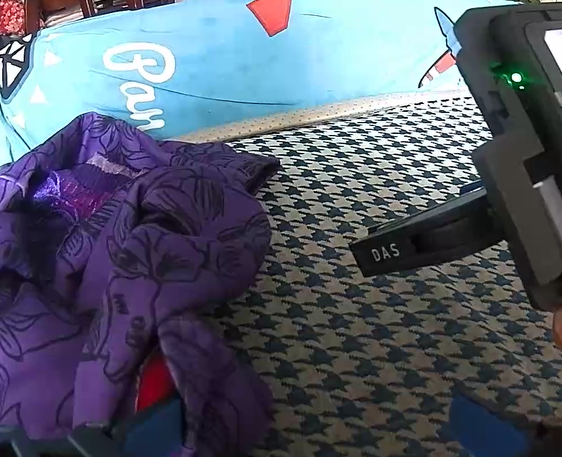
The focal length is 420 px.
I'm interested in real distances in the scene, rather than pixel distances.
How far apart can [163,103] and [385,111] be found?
0.296 meters

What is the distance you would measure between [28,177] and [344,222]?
0.953 ft

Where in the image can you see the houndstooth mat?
(371, 338)

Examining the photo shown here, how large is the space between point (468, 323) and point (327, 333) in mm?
107

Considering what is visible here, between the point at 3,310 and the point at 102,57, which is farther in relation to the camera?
the point at 102,57

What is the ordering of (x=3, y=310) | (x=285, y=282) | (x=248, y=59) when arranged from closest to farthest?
(x=3, y=310) → (x=285, y=282) → (x=248, y=59)

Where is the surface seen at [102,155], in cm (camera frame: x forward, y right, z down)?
(37.9, -17.3, -7.6)

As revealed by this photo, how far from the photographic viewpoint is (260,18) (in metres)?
0.498

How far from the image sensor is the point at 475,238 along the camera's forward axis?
0.147 metres

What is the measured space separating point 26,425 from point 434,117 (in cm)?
57.1

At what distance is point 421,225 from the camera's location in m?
0.162

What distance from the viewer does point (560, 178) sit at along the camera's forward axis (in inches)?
4.02

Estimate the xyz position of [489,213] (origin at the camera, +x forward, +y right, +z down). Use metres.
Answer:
(0.141, 0.076, -0.007)

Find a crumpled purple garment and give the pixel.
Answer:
(100, 277)

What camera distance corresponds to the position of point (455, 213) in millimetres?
150

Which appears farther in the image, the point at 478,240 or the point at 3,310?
the point at 3,310

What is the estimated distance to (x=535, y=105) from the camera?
10.3 centimetres

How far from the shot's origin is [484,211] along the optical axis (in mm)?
142

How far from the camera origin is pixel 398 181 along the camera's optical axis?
432mm
